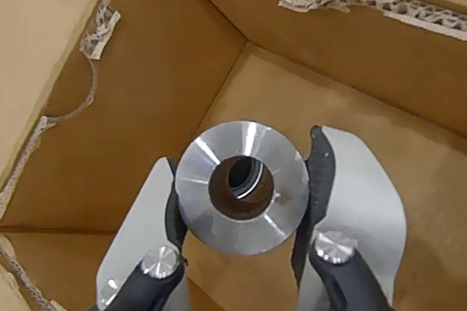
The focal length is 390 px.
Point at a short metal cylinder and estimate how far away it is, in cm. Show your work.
Location: (275, 206)
Edge pixels: (175, 188), (309, 188)
Size in the image = 309 - 175 = 134 px
Physical size ~ 3.6 cm
Depth = focal length * physical size / size in the image = 390 * 3.6 / 134 = 10.5 cm
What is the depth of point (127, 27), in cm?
26.5
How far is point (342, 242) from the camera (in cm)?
8.1
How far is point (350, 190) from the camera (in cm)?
9.0
